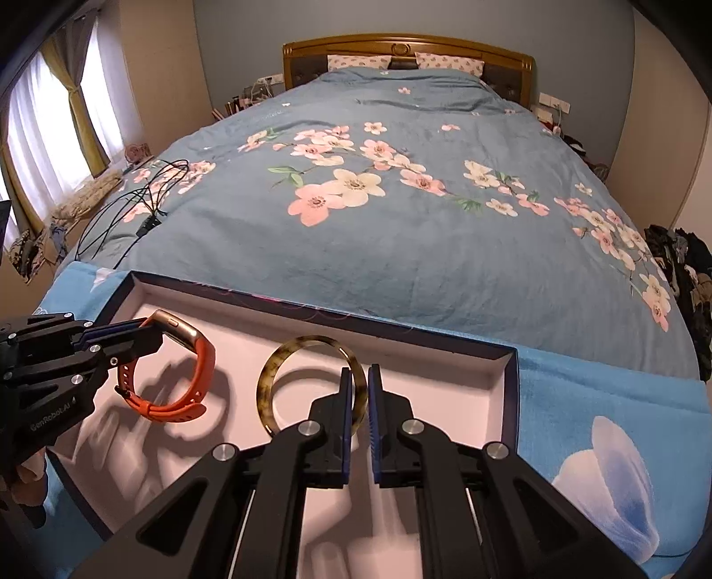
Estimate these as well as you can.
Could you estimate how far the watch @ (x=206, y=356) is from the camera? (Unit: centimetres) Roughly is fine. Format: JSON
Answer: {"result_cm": 13}
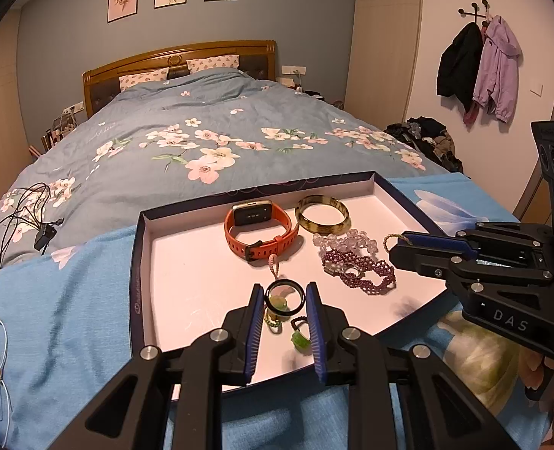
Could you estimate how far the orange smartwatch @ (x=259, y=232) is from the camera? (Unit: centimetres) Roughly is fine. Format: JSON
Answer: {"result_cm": 24}
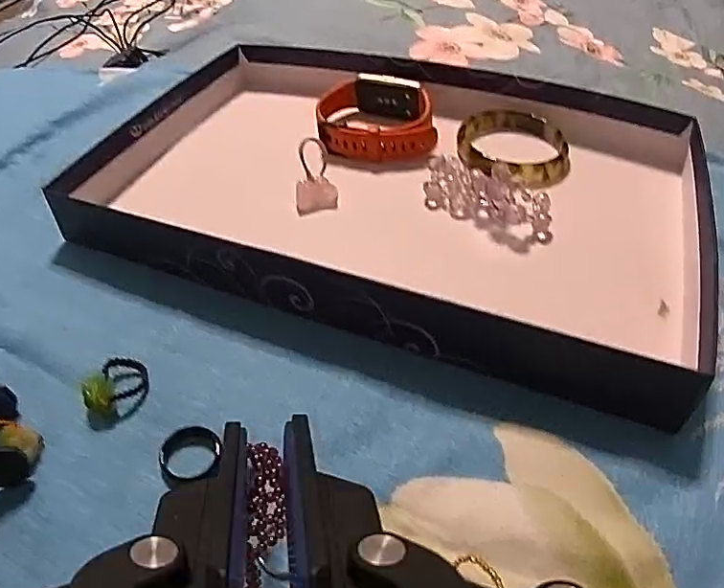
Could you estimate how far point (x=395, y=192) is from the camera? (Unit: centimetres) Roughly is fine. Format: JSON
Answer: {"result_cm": 29}
